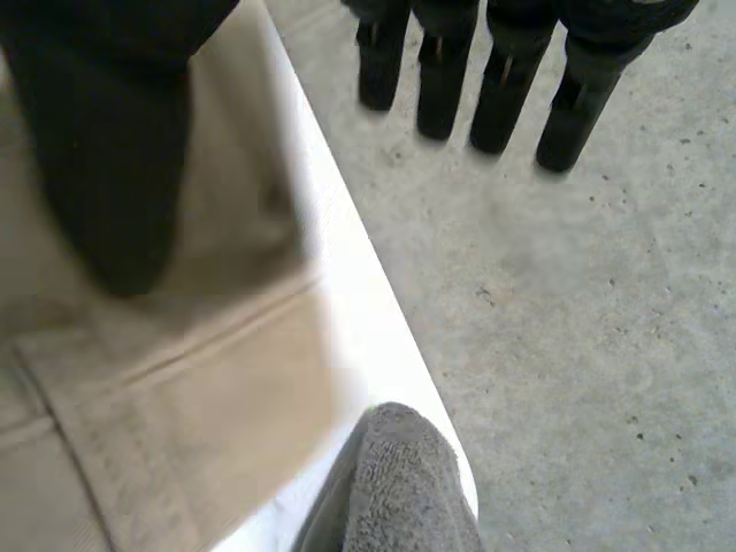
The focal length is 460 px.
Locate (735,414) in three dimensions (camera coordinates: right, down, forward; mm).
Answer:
(419, 161, 507)

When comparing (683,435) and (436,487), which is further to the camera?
(683,435)

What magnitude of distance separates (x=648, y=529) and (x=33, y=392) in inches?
26.30

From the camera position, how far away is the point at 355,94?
57.6 cm

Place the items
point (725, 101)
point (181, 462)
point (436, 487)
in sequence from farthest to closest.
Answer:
1. point (725, 101)
2. point (436, 487)
3. point (181, 462)

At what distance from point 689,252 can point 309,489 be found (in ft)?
1.586

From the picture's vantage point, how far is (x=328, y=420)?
11.90 inches

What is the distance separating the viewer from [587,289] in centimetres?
53.2

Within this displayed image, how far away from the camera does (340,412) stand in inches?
12.70

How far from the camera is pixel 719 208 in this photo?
0.485 meters

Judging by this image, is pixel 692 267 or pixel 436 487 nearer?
pixel 436 487

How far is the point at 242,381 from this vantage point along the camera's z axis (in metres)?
0.237

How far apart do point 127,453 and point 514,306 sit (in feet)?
1.573

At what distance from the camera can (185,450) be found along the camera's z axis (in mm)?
187

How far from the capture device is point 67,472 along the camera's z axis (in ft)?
0.468

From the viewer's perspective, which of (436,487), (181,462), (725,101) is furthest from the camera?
(725,101)

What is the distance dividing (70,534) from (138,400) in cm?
4.9

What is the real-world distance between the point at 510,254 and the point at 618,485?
315mm

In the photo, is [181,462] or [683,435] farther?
[683,435]

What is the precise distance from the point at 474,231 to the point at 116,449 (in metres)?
0.471

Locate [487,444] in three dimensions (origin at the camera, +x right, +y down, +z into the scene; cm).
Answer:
(16.1, 22.5, 59.0)

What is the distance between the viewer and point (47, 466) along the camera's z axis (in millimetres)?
138

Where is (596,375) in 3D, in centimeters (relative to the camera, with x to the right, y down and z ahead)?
(27.9, 12.4, 54.2)
